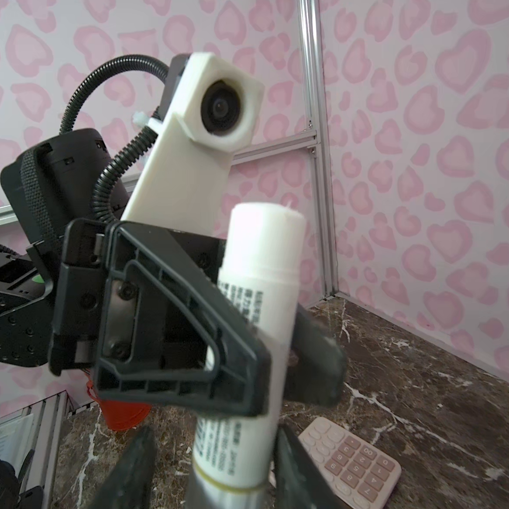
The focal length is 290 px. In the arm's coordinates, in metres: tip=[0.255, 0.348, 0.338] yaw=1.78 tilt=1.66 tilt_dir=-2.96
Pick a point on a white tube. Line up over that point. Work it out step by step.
White tube: at (262, 242)
Spot straight below the gripper: (208, 419)
Error right in the picture ~ 0.026 m
Error up in the picture ~ 0.009 m
Picture right, in the arm's axes = (cos(yaw), sin(yaw)) = (cos(1.78), sin(1.78)) = (-0.208, 0.978)
Picture up, in the arm's axes = (-sin(yaw), cos(yaw)) = (-0.978, -0.208)
Move = error right * picture right + error up * picture up = 0.026 * (-0.208, 0.978) + 0.009 * (-0.978, -0.208) = (-0.014, 0.024) m
Target = tip + move = (0.255, 0.348) + (-0.014, 0.024) = (0.241, 0.372) m
Distance to move = sqrt((-0.014)**2 + 0.024**2) = 0.028 m
Already lined up (within 0.02 m)? 0.028 >= 0.02, so no
